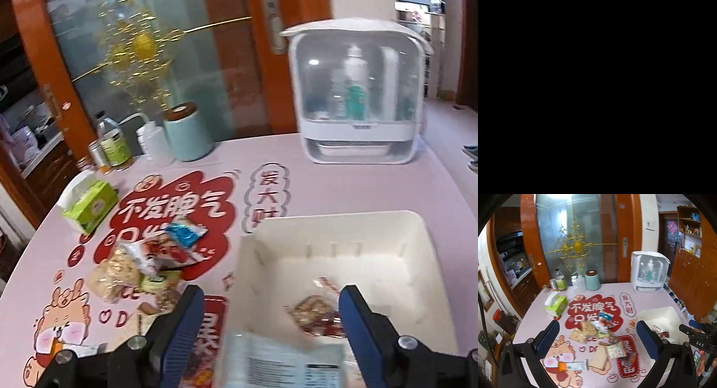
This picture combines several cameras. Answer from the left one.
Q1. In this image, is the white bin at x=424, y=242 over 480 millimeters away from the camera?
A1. No

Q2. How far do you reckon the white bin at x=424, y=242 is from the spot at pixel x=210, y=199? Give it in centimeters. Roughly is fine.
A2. That's roughly 41 centimeters.

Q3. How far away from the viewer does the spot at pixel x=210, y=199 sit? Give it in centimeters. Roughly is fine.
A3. I'd estimate 56 centimeters.

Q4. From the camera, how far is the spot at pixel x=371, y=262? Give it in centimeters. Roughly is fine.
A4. Around 35 centimeters.

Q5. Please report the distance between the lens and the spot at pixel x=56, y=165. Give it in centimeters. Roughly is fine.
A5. It's about 148 centimeters away.

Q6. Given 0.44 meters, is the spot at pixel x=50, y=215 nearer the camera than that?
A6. No

